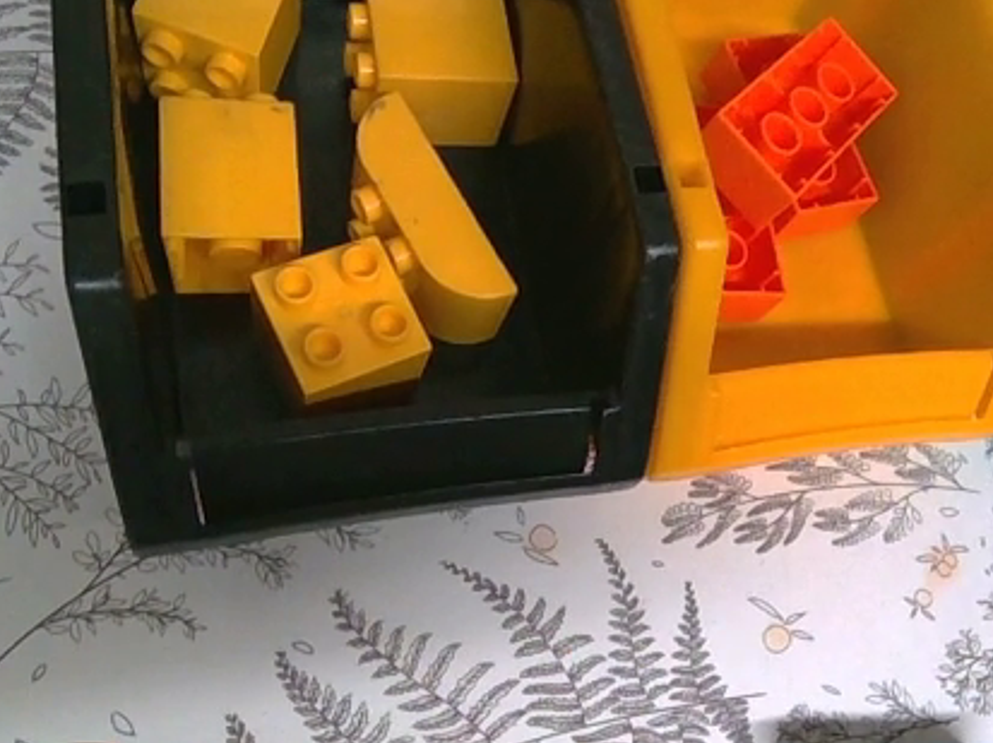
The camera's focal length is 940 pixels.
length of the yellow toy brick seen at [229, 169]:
4.7 cm
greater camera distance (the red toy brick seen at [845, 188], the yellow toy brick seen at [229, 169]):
The red toy brick
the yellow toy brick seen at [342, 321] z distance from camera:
21.5 cm
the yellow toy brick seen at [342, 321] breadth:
3.1 cm
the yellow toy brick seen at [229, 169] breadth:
3.1 cm
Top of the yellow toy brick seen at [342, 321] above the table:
4.5 cm
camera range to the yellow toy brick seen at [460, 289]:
23.4 cm
